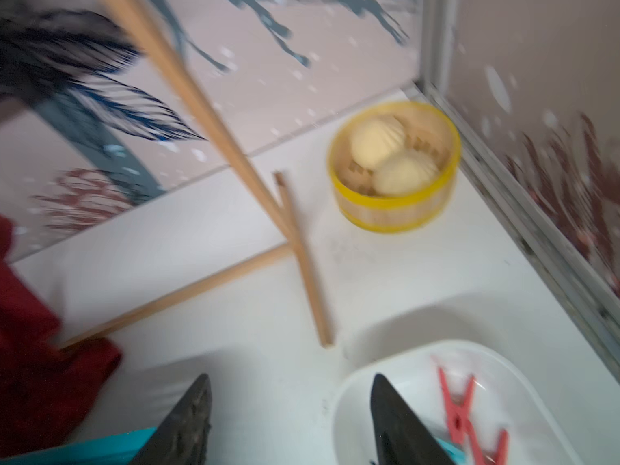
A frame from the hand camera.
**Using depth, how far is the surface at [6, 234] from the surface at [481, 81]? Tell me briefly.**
Just about 81.7 cm.

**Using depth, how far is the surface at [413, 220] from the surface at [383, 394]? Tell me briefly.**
Just about 29.2 cm.

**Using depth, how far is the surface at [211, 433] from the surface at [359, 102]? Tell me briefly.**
Just about 55.2 cm.

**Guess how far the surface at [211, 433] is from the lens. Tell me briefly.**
The surface at [211, 433] sits about 31.3 cm away.

